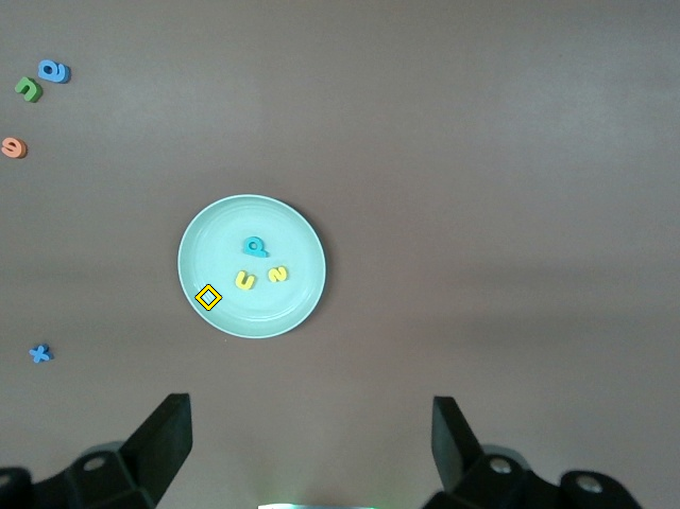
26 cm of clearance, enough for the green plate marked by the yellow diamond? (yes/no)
Yes.

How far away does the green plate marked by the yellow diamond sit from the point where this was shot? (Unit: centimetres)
I'd estimate 57.6 cm.

